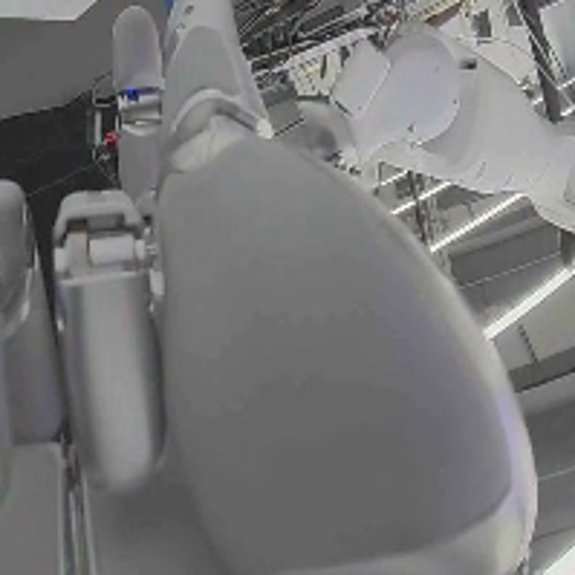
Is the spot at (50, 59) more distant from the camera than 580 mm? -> nope
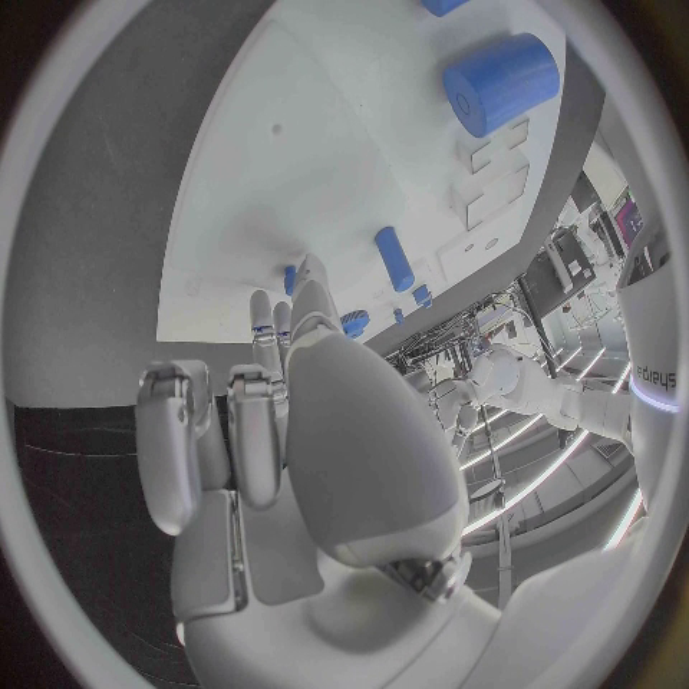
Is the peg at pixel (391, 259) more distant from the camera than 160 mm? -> nope
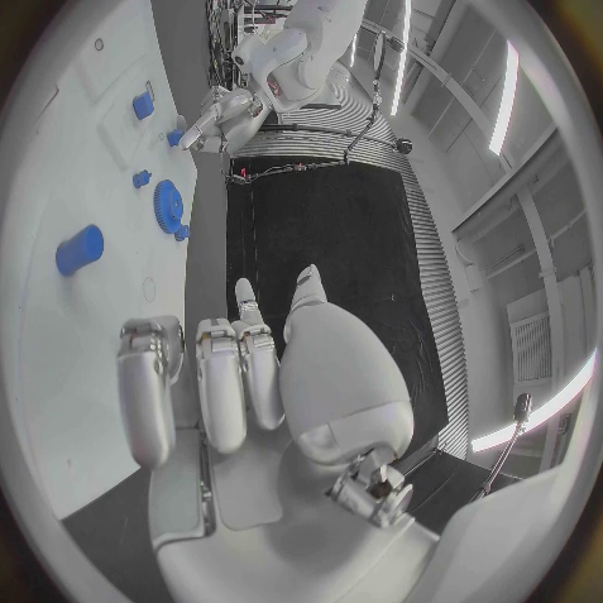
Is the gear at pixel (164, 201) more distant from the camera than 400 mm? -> nope
